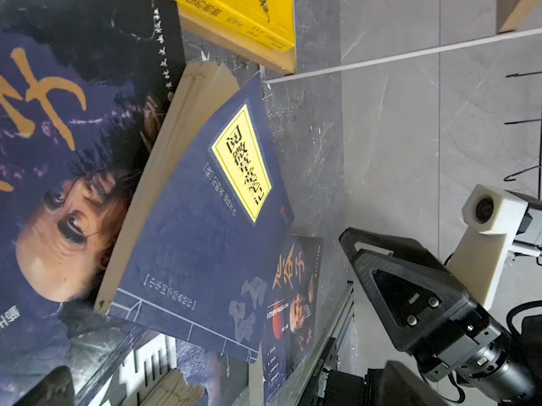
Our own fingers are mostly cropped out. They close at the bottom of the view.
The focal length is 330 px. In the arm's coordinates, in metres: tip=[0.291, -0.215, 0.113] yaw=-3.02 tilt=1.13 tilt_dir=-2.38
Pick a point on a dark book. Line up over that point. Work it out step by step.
Dark book: at (287, 330)
Spot straight below the gripper: (77, 347)
Offset right in the picture ≈ 0.275 m
Offset up in the picture ≈ -0.057 m (measured in the arm's xy plane; from this camera angle, the point appears above the landing spot)
Picture right, in the arm's axes = (cos(yaw), sin(yaw)) = (cos(-3.02), sin(-3.02)) = (-0.993, -0.121)
Picture up, in the arm's axes = (-sin(yaw), cos(yaw)) = (0.121, -0.993)
Move = offset right * picture right + offset up * picture up = 0.275 * (-0.993, -0.121) + (-0.057) * (0.121, -0.993) = (-0.280, 0.023) m
Target = tip + move = (0.291, -0.215) + (-0.280, 0.023) = (0.011, -0.192) m
Distance to move = sqrt((-0.280)^2 + 0.023^2) = 0.281 m
Lined up to begin with (within 0.02 m)? 0.281 >= 0.02, so no
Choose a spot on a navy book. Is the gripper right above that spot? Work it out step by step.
Navy book: at (202, 263)
Spot straight below the gripper: (77, 347)
Offset right in the picture ≈ 0.072 m
Offset up in the picture ≈ 0.026 m
Picture right, in the arm's axes = (cos(yaw), sin(yaw)) = (cos(-3.02), sin(-3.02)) = (-0.993, -0.121)
Picture up, in the arm's axes = (-sin(yaw), cos(yaw)) = (0.121, -0.993)
Move = offset right * picture right + offset up * picture up = 0.072 * (-0.993, -0.121) + 0.026 * (0.121, -0.993) = (-0.068, -0.035) m
Target = tip + move = (0.291, -0.215) + (-0.068, -0.035) = (0.223, -0.250) m
Distance to move = sqrt((-0.068)^2 + (-0.035)^2) = 0.076 m
Lined up (within 0.02 m)? 0.076 >= 0.02, so no
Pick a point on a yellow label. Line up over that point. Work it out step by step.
Yellow label: at (235, 147)
Spot straight below the gripper: (77, 347)
Offset right in the picture ≈ 0.080 m
Offset up in the picture ≈ 0.090 m
Picture right, in the arm's axes = (cos(yaw), sin(yaw)) = (cos(-3.02), sin(-3.02)) = (-0.993, -0.121)
Picture up, in the arm's axes = (-sin(yaw), cos(yaw)) = (0.121, -0.993)
Move = offset right * picture right + offset up * picture up = 0.080 * (-0.993, -0.121) + 0.090 * (0.121, -0.993) = (-0.069, -0.099) m
Target = tip + move = (0.291, -0.215) + (-0.069, -0.099) = (0.222, -0.314) m
Distance to move = sqrt((-0.069)^2 + (-0.099)^2) = 0.121 m
Lined up to begin with (within 0.02 m)? 0.121 >= 0.02, so no
